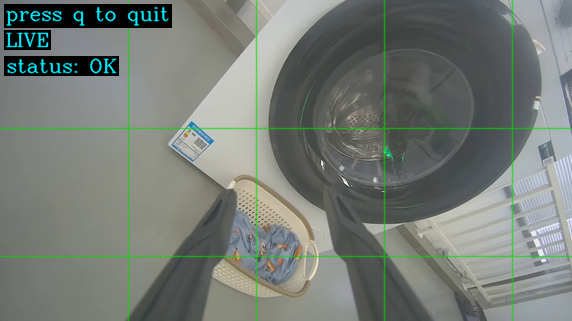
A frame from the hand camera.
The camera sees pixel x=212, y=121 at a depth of 49.8 cm.
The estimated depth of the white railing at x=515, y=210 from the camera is 139.1 cm.
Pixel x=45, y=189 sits 36.6 cm from the camera.
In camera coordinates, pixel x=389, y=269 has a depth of 6.7 cm.
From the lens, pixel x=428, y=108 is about 44.2 cm away.
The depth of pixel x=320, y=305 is 70.7 cm.
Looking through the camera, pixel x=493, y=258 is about 161.4 cm away.
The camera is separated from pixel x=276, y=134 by 46.1 cm.
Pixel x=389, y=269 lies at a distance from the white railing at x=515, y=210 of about 197.9 cm.
